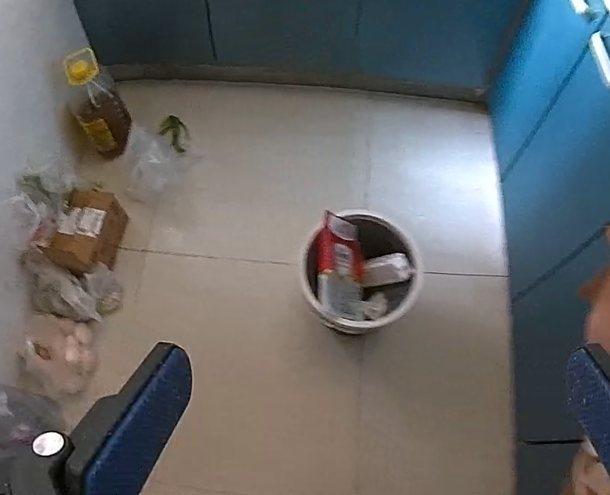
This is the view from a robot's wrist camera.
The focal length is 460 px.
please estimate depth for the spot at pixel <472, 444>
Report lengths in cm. Roughly 97.6 centimeters
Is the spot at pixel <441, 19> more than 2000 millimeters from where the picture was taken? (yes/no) No
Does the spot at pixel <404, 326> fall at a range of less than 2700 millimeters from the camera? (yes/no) Yes
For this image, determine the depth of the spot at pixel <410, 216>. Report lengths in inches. Roughly 47.4 inches
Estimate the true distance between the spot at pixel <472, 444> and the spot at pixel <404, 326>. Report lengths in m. Roughly 0.342 meters
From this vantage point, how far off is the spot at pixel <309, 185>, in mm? Roughly 1249 millimeters
